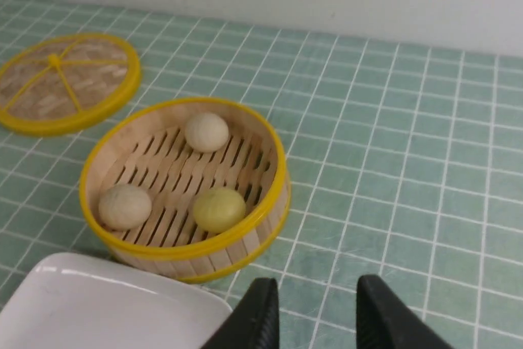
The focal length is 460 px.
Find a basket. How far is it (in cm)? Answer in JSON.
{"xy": [143, 157], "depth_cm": 57.4}
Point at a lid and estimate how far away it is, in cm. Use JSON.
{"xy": [69, 80], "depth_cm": 67.7}
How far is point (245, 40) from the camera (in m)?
0.77
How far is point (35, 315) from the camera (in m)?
0.47
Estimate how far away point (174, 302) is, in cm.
46.6
